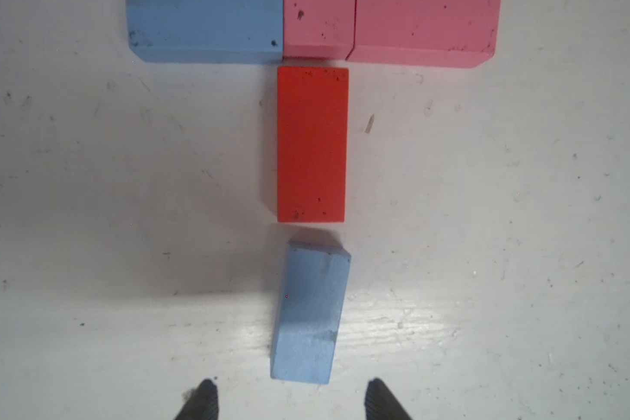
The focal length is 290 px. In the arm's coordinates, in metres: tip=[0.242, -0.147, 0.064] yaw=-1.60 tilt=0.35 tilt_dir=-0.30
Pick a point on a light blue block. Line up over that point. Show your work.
Light blue block: at (310, 311)
Going straight down, the gripper lands at: (281, 333)
Offset right in the picture ~ 0.014 m
Offset up in the picture ~ 0.008 m
Picture right, in the arm's axes = (cos(yaw), sin(yaw)) = (cos(-1.60), sin(-1.60)) = (-0.029, -1.000)
Picture up, in the arm's axes = (-sin(yaw), cos(yaw)) = (1.000, -0.029)
Move = offset right * picture right + offset up * picture up = 0.014 * (-0.029, -1.000) + 0.008 * (1.000, -0.029) = (0.008, -0.014) m
New position = tip + move = (0.242, -0.147) + (0.008, -0.014) = (0.250, -0.161) m
Length of the move = sqrt(0.008**2 + (-0.014)**2) = 0.016 m
Already lined up (within 0.02 m)? 0.016 < 0.02, so yes
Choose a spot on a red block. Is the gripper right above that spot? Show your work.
Red block: at (311, 142)
Going straight down, the gripper lands at: (281, 333)
Offset right in the picture ~ 0.014 m
Offset up in the picture ~ 0.079 m
Picture right, in the arm's axes = (cos(yaw), sin(yaw)) = (cos(-1.60), sin(-1.60)) = (-0.029, -1.000)
Picture up, in the arm's axes = (-sin(yaw), cos(yaw)) = (1.000, -0.029)
Move = offset right * picture right + offset up * picture up = 0.014 * (-0.029, -1.000) + 0.079 * (1.000, -0.029) = (0.079, -0.016) m
New position = tip + move = (0.242, -0.147) + (0.079, -0.016) = (0.321, -0.163) m
Length of the move = sqrt(0.079**2 + (-0.016)**2) = 0.081 m
Lined up (within 0.02 m)? 0.081 >= 0.02, so no
